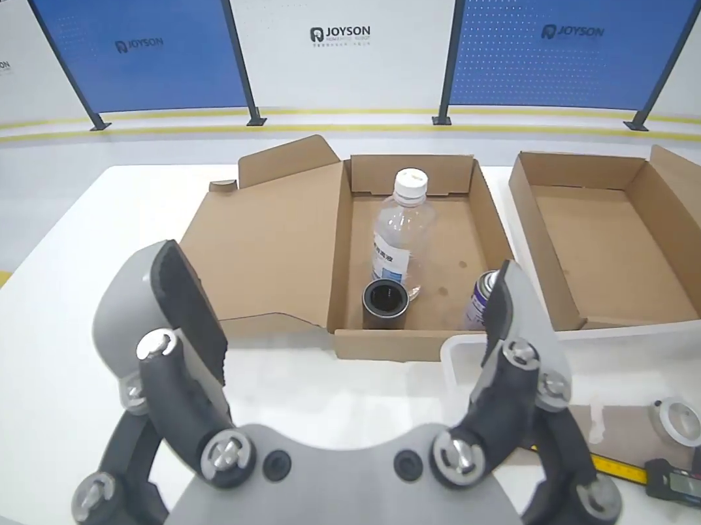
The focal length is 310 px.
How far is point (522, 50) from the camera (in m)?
1.98
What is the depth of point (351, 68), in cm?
220.3
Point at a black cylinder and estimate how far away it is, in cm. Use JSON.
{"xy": [381, 308], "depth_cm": 35.2}
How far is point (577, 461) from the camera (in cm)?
6.9
